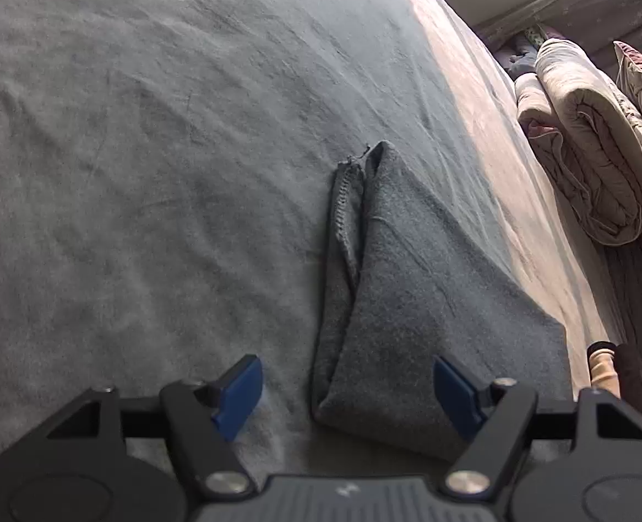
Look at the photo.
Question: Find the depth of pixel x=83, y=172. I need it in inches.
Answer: 5.6

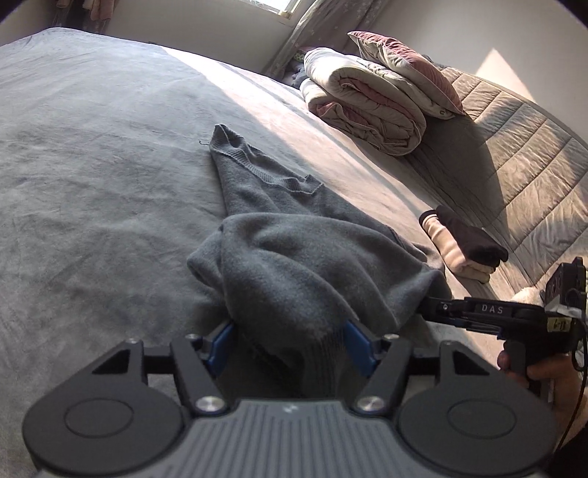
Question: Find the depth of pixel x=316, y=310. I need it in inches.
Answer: 5.3

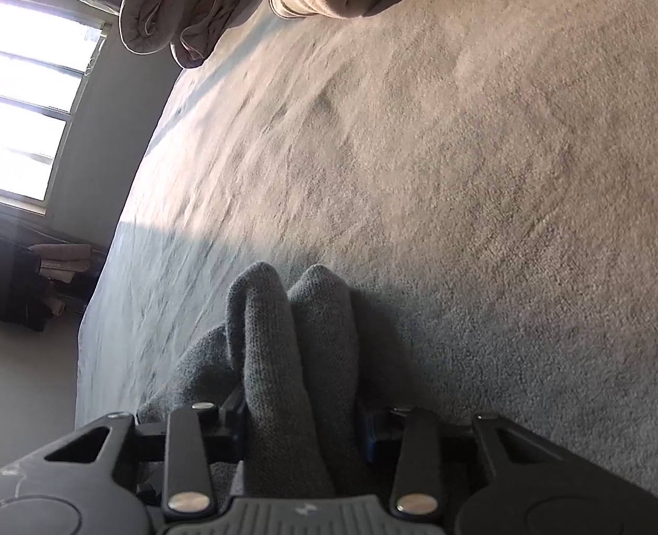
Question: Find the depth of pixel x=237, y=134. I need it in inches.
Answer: 14.5

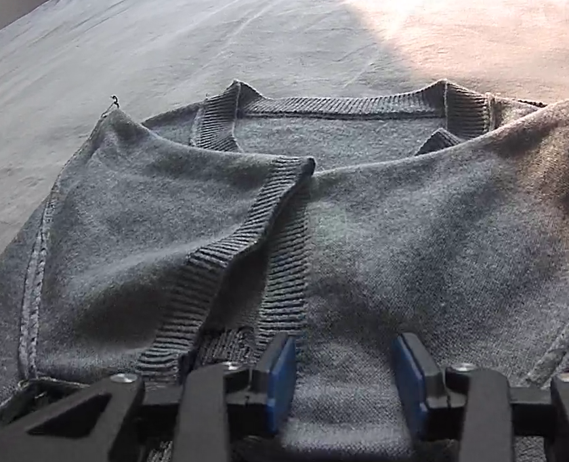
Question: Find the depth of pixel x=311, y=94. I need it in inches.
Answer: 12.8

